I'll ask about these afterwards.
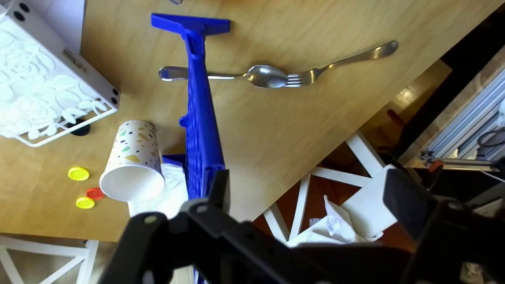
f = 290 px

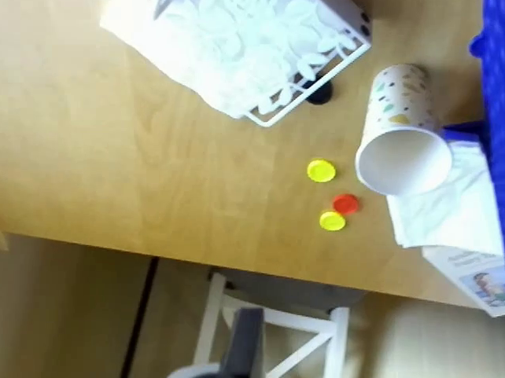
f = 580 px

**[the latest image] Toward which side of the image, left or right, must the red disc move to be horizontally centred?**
left

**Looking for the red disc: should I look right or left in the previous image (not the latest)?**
left

